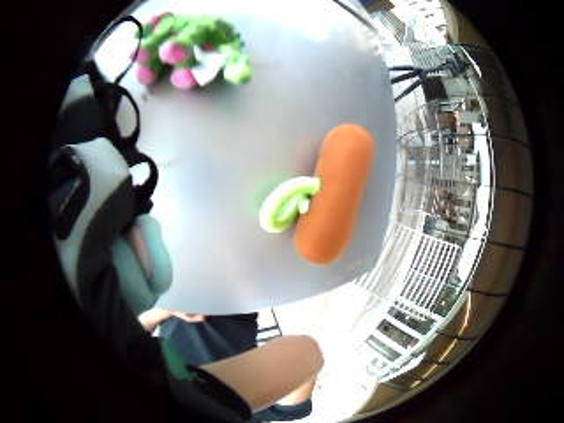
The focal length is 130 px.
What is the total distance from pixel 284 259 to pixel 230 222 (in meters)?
0.12

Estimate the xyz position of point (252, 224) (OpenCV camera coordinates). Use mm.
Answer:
(-50, 32, 195)

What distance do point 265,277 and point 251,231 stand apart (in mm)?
99

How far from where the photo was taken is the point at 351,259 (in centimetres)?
33.3

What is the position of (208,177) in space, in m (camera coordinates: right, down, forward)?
(-0.101, -0.035, 0.157)

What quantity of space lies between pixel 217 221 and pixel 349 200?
19.1cm

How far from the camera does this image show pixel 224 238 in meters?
0.18

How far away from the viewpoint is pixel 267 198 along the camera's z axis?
0.637ft

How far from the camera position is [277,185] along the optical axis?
0.20m

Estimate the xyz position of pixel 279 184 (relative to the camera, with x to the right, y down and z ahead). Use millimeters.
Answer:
(-10, -29, 196)

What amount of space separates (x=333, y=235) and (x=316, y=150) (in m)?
0.14

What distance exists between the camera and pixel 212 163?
155 millimetres

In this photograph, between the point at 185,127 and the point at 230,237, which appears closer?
the point at 185,127

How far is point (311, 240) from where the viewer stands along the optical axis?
190 millimetres

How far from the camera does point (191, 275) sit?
0.566 ft

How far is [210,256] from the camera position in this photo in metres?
0.18

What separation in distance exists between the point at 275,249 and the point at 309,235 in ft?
0.22

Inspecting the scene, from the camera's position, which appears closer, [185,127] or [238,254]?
[185,127]

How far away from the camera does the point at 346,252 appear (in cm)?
31.3

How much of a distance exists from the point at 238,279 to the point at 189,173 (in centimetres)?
18.7
